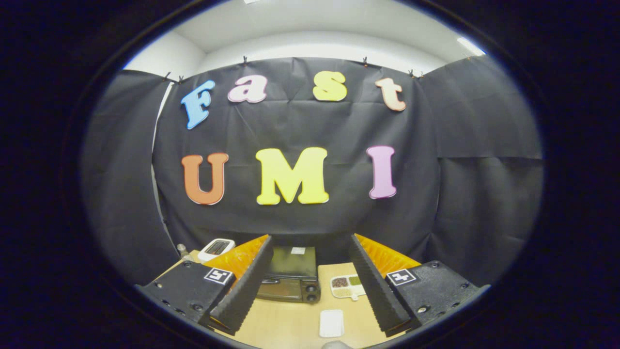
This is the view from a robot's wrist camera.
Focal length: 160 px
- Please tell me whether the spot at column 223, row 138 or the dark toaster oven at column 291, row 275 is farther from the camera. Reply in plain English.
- The farther one is the spot at column 223, row 138.
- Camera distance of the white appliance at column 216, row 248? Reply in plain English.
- Roughly 52.8 cm.
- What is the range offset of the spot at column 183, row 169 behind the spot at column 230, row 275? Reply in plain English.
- Around 60.2 cm deeper.
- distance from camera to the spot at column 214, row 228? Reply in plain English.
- Depth: 68.0 cm.
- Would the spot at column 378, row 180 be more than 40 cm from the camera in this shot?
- yep
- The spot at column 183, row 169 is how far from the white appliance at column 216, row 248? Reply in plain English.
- Roughly 54.8 cm.
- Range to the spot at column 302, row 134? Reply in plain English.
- Close to 75.0 cm.
